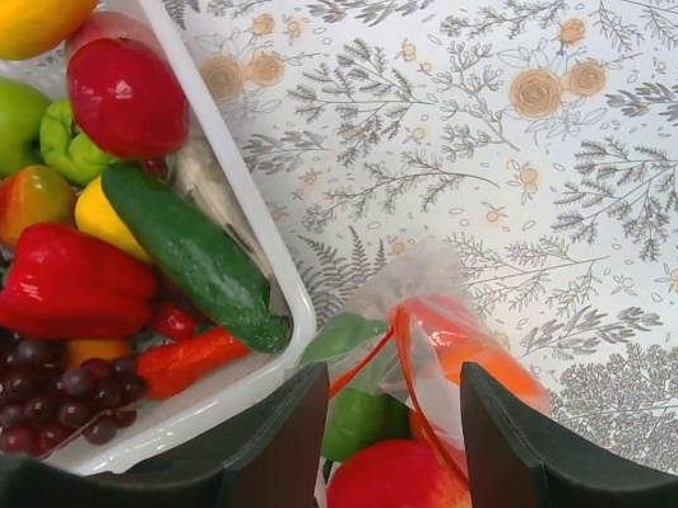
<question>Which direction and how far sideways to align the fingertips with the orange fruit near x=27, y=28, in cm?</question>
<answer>left 23.6 centimetres</answer>
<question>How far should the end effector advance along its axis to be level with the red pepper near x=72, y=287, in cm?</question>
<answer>roughly 13.1 centimetres</answer>
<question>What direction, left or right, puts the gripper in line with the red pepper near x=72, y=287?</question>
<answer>left</answer>
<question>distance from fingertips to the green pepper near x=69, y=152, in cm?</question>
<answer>roughly 34.6 centimetres</answer>
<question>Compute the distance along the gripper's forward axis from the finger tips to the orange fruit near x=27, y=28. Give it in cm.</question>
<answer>roughly 25.9 centimetres</answer>
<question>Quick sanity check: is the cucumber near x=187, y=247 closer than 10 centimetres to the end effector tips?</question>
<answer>no</answer>
